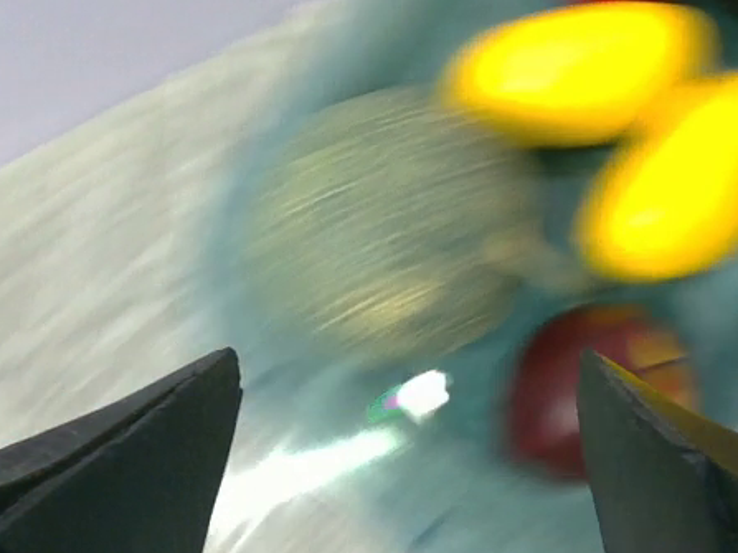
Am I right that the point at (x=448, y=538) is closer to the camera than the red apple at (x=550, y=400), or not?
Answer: No.
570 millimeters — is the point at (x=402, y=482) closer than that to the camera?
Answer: Yes.
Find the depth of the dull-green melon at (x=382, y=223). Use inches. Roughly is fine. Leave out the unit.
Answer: 10
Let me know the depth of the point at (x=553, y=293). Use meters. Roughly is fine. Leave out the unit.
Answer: 0.33
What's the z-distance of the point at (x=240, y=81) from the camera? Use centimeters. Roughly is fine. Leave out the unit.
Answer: 43
